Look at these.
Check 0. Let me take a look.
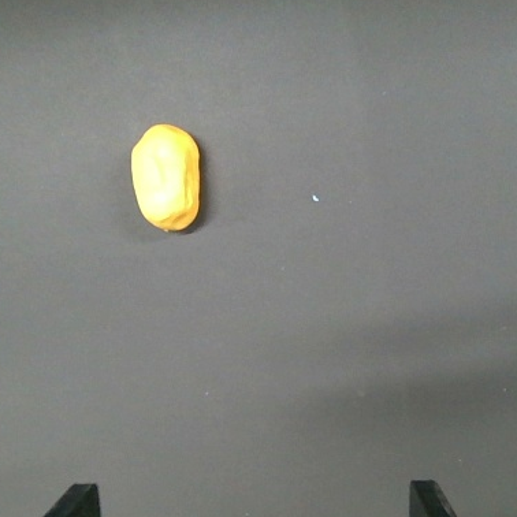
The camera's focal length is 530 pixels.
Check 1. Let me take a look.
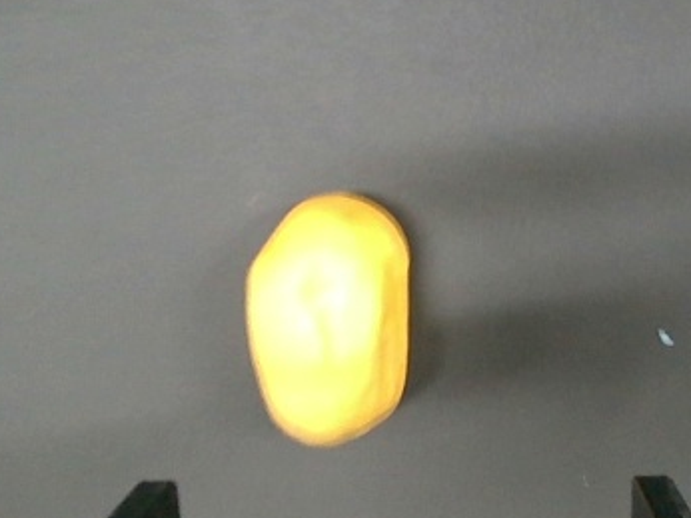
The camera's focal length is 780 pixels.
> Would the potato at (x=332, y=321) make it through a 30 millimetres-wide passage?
no
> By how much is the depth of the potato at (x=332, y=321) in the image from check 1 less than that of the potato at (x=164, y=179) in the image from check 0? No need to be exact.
193 millimetres
